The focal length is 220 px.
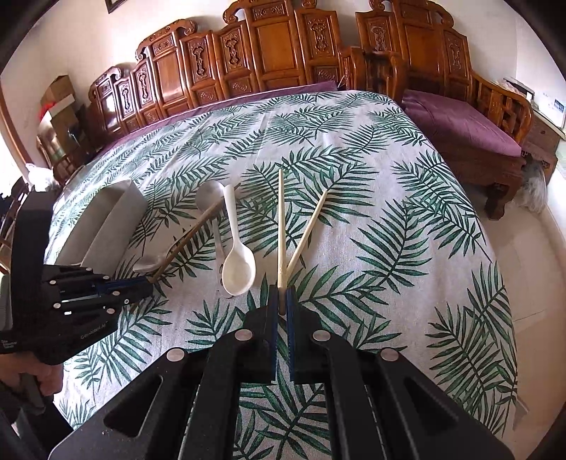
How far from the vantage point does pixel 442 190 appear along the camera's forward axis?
21.8cm

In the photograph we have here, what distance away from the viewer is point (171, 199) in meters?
0.299

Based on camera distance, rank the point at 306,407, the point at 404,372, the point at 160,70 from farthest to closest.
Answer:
the point at 160,70 > the point at 306,407 > the point at 404,372

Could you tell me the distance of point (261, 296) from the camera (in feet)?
0.596

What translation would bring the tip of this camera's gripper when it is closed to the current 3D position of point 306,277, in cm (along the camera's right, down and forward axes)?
(2.1, -0.3, 5.6)

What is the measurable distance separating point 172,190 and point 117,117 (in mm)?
1676

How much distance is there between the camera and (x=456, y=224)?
0.185 metres

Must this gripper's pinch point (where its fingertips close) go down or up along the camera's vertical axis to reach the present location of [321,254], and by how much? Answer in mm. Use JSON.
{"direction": "up", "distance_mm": 23}

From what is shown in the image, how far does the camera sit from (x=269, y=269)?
19.6 cm

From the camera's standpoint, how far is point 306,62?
85.4 centimetres

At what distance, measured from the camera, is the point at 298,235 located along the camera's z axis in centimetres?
21.4

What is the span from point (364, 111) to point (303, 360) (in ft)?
1.554

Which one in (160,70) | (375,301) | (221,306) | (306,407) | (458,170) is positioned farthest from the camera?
(160,70)

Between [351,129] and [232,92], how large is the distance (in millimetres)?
1031

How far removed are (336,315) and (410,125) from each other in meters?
0.386

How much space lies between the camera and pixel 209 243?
0.229 meters

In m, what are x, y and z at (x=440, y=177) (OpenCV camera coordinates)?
(0.217, -0.083, 0.231)

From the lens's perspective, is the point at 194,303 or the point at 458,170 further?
the point at 458,170

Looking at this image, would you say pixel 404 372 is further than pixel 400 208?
No

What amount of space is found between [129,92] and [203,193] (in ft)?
5.353

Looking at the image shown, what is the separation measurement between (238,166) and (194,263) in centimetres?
16.9

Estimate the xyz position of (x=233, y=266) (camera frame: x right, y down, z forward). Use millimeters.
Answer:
(-44, 26, 197)

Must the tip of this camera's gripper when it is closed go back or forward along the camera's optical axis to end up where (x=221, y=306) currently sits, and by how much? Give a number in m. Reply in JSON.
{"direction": "forward", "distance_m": 0.052}

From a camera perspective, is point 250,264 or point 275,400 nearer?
point 275,400

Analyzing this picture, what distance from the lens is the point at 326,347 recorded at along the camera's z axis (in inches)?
2.81

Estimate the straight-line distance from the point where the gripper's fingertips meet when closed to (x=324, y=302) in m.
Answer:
0.054

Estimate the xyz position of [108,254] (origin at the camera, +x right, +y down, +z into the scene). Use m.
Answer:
(-0.227, 0.020, 0.219)
